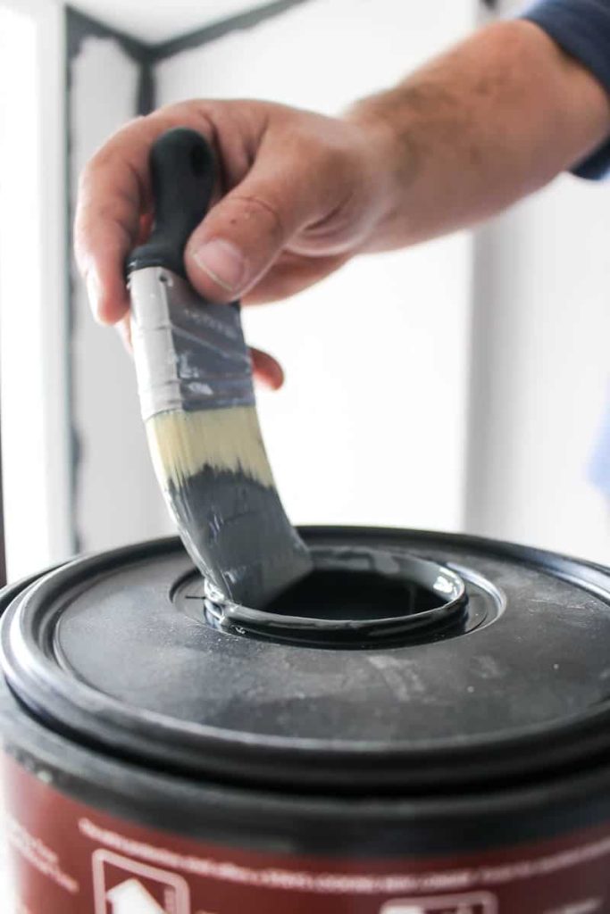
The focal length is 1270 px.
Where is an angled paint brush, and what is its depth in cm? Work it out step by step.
Pixel: (204, 398)
Edges: (153, 146), (248, 603)
Size in the image = sqrt((248 - 153)**2 + (603 - 146)**2) = 467 px
Actual size ~ 14.8 cm
Depth = focal length * actual size / size in the image = 1270 * 14.8 / 467 = 40.2 cm
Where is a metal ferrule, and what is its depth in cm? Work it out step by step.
Pixel: (186, 347)
Edges: (140, 270), (222, 408)
Size in the image = sqrt((222 - 140)**2 + (408 - 270)**2) = 161 px
Actual size ~ 4.9 cm
Depth = focal length * actual size / size in the image = 1270 * 4.9 / 161 = 38.7 cm
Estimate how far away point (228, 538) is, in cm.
40.3
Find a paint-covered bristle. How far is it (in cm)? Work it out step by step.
Pixel: (227, 502)
Edges: (183, 411), (272, 597)
Size in the image = sqrt((272 - 183)**2 + (597 - 411)**2) = 206 px
Actual size ~ 6.6 cm
Depth = focal length * actual size / size in the image = 1270 * 6.6 / 206 = 40.7 cm
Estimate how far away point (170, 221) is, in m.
0.409
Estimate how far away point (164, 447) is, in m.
0.387
